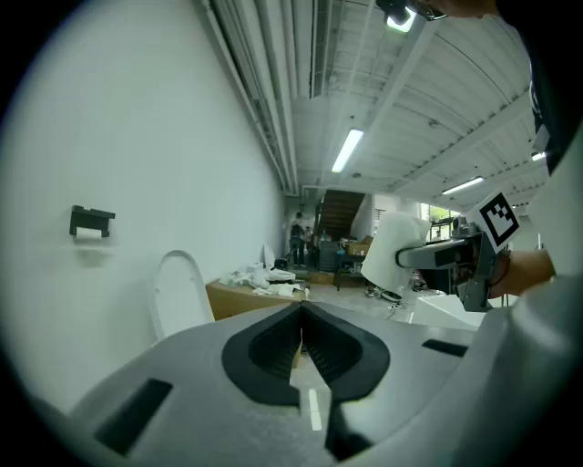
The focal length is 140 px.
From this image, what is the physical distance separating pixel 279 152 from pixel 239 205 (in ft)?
4.691

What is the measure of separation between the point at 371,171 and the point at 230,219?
3420 millimetres

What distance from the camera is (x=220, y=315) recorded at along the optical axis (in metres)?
1.028

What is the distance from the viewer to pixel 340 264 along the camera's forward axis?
352.1 cm

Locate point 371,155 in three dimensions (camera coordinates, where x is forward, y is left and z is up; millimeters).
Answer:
(2448, -1583, 1647)

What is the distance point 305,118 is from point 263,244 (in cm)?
239.9

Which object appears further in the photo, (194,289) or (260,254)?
(260,254)

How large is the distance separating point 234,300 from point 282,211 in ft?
12.793

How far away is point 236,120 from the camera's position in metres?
1.186

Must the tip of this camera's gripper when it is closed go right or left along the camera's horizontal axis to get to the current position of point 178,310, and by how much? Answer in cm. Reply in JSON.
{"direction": "left", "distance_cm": 63.3}

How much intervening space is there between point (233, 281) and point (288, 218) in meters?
4.177

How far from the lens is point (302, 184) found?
392.8cm

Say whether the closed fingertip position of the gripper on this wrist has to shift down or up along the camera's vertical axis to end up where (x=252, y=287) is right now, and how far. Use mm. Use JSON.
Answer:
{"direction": "down", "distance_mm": 434}

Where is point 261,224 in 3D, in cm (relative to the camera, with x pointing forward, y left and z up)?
(259.5, 65.1, 17.3)

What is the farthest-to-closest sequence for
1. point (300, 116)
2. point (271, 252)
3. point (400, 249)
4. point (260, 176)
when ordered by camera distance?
point (271, 252)
point (260, 176)
point (300, 116)
point (400, 249)

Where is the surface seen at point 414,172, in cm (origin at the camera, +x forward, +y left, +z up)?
(264.0, -298.9, 153.3)

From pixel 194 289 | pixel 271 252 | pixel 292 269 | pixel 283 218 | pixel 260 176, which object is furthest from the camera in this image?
pixel 283 218

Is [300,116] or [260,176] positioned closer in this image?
[300,116]

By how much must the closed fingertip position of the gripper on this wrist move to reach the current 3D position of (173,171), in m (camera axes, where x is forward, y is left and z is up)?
(0.523, 0.755, 0.438)

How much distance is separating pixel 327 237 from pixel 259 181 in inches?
123.60

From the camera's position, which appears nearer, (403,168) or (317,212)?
(403,168)

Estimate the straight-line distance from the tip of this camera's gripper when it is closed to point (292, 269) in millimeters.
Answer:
3871

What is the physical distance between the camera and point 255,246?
2300 millimetres

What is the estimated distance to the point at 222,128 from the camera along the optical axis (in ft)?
3.308

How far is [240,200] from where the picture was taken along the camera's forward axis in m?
1.631

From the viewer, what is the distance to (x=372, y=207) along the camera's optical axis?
3960mm

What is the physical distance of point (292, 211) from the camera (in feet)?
16.971
